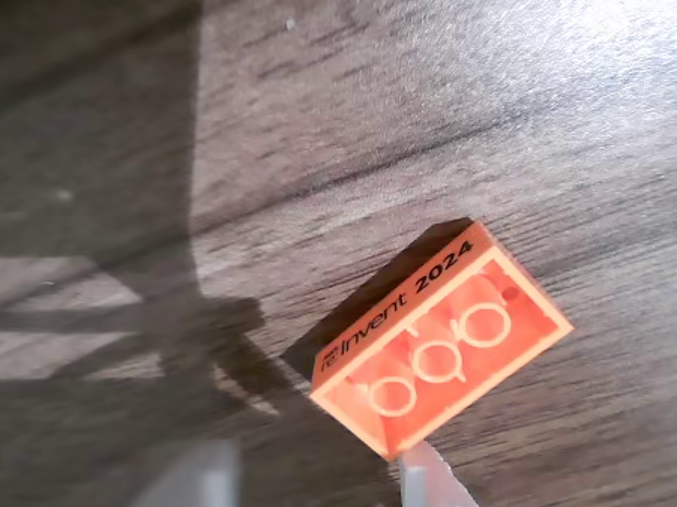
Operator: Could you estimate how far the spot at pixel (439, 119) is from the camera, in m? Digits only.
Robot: 0.072
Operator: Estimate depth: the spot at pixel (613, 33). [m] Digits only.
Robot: 0.068
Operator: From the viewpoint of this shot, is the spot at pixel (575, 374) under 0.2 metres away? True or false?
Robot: true
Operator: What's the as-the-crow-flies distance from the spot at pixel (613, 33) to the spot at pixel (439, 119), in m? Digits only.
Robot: 0.024
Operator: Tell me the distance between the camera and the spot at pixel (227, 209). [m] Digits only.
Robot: 0.076
